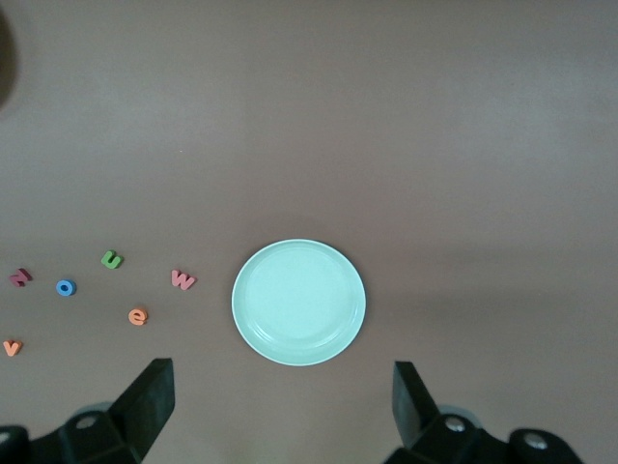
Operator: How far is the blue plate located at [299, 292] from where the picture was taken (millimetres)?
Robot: 572 mm
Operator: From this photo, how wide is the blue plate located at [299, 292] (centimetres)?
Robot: 19.9 cm
